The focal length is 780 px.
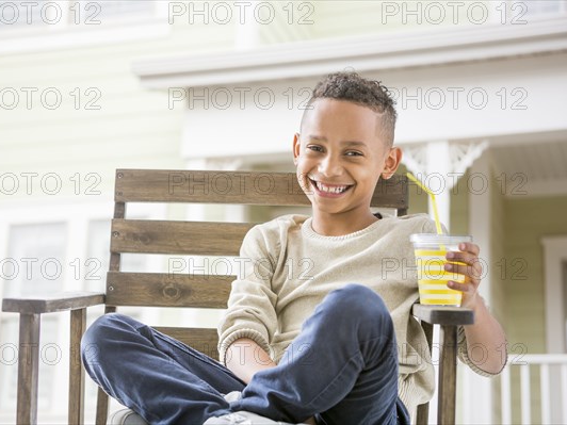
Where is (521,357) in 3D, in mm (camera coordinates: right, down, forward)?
(1324, 806, 4354)

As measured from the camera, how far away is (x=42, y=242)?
5683mm

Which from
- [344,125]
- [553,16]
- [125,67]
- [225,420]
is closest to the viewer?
[225,420]

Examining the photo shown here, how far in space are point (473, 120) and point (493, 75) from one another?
10.4 inches

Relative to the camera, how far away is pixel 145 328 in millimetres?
1702

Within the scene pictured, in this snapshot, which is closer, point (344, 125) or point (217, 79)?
point (344, 125)

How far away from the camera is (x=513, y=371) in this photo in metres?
6.19

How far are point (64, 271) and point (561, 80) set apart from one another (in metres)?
3.52

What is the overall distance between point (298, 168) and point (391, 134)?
271mm

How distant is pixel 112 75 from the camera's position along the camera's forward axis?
5.76 meters

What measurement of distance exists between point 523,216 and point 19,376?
547cm

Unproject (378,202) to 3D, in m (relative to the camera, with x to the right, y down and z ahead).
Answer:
(0.29, -0.03, 2.35)

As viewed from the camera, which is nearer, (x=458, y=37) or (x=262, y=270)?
(x=262, y=270)

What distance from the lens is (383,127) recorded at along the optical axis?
2.03 m

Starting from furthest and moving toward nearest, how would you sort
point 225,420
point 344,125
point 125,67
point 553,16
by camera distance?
point 125,67 → point 553,16 → point 344,125 → point 225,420

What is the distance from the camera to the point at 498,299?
5725 mm

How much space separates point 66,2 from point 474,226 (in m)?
3.51

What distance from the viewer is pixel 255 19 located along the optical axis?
18.0 ft

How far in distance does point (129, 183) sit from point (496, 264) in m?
3.60

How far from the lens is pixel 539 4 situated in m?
5.62

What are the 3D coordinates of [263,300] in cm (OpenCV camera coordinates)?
(-5, 22, 193)

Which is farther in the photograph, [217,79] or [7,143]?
[7,143]

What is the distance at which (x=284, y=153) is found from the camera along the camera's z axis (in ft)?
15.2
